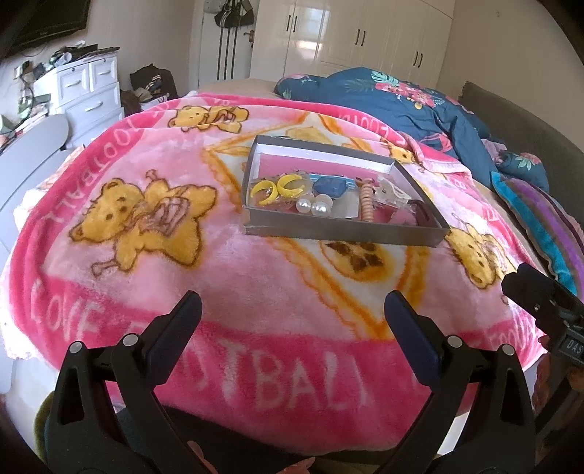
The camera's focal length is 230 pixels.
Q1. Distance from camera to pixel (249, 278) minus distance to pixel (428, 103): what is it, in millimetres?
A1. -351

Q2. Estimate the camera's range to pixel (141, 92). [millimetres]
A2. 1274

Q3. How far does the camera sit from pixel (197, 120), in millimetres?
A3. 479

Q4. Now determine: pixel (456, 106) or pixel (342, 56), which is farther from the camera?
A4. pixel (342, 56)

